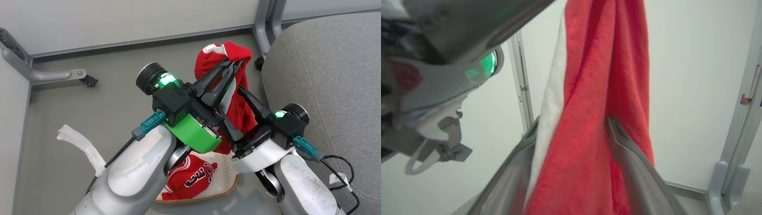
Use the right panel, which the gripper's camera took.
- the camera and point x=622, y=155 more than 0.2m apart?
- no
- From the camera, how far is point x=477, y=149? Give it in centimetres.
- approx. 64.6cm
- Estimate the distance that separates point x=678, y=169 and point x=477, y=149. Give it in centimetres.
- approx. 89.1cm
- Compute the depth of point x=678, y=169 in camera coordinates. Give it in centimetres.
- approx. 62.6cm
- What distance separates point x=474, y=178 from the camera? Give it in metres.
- approx. 0.645m
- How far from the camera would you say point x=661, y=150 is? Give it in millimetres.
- approx. 641mm
